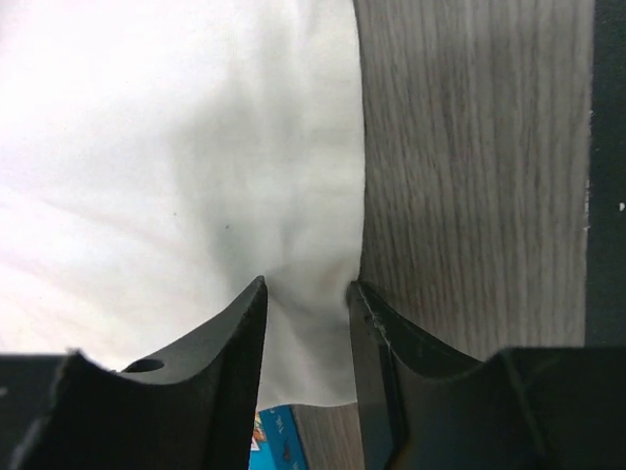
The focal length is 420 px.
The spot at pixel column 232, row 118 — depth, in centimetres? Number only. 14.3
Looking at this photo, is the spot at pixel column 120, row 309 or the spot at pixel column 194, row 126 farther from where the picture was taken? spot at pixel column 120, row 309
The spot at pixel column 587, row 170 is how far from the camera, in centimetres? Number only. 11.1
